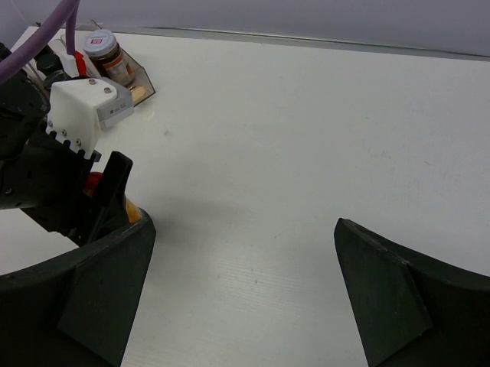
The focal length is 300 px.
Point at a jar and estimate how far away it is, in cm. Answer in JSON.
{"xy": [102, 49], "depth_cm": 52.9}
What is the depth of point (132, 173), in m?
0.514
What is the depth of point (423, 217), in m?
0.427
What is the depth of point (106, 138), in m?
0.556
